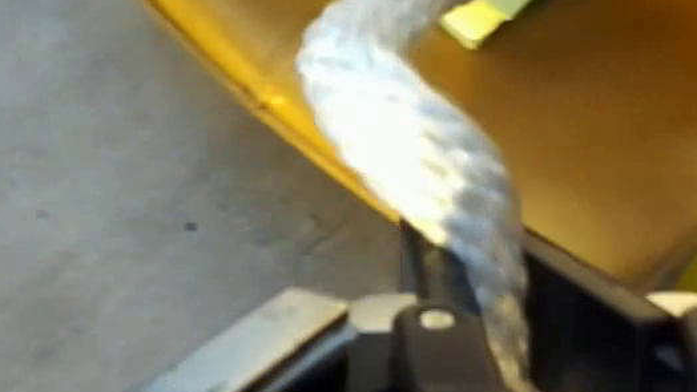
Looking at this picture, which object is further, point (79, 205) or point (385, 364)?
point (79, 205)

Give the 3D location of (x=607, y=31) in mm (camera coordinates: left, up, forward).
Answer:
(-129, 83, 493)

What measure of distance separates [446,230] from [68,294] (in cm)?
43.5

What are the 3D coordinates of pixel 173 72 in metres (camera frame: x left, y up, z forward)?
(0.115, 0.081, 0.633)

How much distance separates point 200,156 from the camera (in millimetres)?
618

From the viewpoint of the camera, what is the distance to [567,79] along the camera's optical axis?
47.5cm

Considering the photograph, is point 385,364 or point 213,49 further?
point 213,49

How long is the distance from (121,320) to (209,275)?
6.2 centimetres

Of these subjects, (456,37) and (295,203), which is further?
(295,203)

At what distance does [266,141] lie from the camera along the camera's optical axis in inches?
25.20

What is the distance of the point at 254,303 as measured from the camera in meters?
0.593

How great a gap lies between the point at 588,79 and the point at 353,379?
379 mm

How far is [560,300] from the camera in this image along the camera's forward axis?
0.147m

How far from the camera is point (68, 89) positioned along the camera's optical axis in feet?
1.957

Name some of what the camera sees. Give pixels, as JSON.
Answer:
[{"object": "rope", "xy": [420, 138]}]

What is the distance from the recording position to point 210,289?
0.586 m

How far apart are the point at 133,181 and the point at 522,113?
25.3 cm

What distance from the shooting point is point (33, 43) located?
59.9cm
